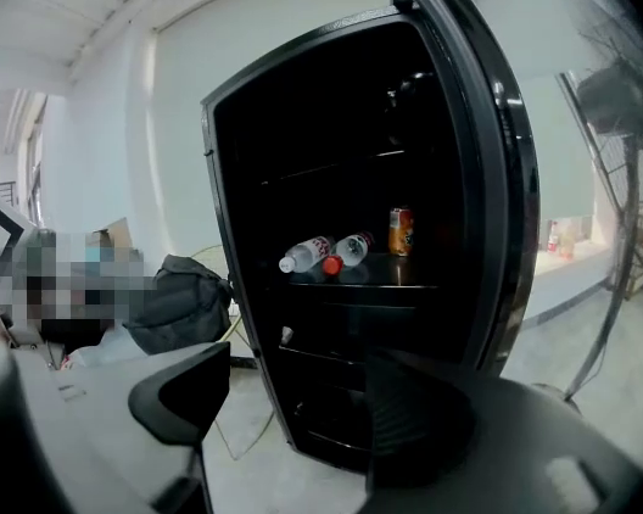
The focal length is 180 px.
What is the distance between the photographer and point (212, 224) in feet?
2.975

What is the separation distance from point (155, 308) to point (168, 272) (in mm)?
252

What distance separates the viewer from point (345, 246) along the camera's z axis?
16.34 inches

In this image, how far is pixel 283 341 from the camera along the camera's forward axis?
396mm

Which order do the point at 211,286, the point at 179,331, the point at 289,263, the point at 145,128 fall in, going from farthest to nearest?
the point at 145,128 → the point at 211,286 → the point at 179,331 → the point at 289,263

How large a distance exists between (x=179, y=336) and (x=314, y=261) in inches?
19.64

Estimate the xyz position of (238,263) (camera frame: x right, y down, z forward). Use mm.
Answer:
(-143, 12, 295)

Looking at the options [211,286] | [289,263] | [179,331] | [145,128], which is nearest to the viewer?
[289,263]

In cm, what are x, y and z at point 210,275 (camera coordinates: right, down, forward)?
(-42.9, 7.4, 63.0)

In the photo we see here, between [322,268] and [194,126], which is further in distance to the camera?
[194,126]

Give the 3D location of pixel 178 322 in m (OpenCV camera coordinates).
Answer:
(-0.457, 0.216, 0.470)

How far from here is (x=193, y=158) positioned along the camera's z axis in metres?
0.813

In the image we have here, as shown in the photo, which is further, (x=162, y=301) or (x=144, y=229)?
(x=144, y=229)

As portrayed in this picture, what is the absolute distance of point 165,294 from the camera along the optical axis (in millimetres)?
505

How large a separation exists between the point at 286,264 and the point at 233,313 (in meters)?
0.402

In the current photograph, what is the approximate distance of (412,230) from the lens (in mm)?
427

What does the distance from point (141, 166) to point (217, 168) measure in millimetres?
1197

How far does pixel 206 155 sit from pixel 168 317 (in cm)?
52.1

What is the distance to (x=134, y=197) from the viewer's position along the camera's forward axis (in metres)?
0.801

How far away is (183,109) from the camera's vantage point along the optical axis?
2.397 ft

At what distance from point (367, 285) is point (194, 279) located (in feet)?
2.031

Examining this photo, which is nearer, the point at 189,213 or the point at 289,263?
the point at 289,263

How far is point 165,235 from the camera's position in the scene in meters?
0.920
